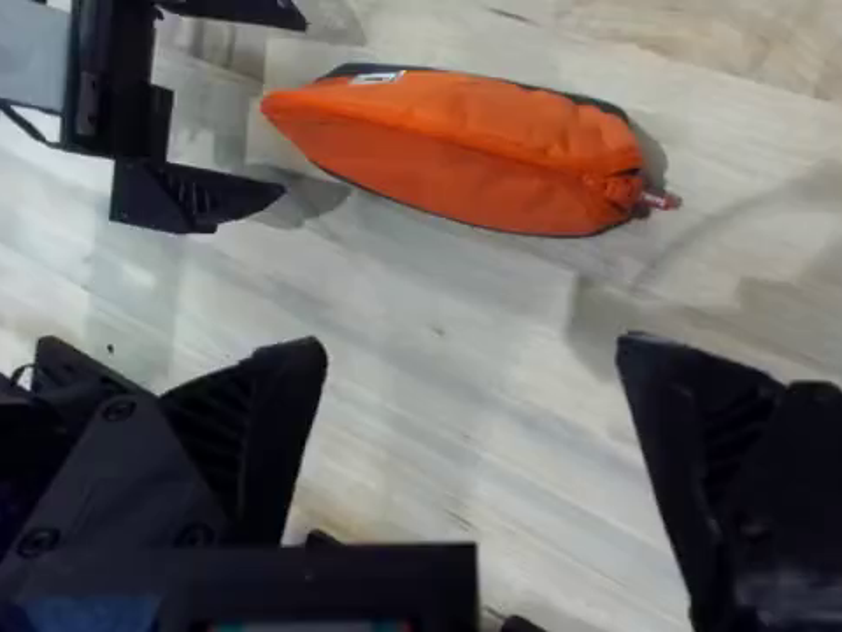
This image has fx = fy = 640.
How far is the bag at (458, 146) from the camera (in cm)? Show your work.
Actual size ≈ 22.0 cm
Edges: (261, 107), (644, 184)
Size in pixels = √((644 − 261)² + (184 − 107)²) = 391 px
Depth = focal length × actual size / size in pixels = 640 × 22.0 / 391 = 36.0 cm
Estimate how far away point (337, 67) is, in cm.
44.4
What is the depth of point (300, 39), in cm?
46.1
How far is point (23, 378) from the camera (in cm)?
63.1
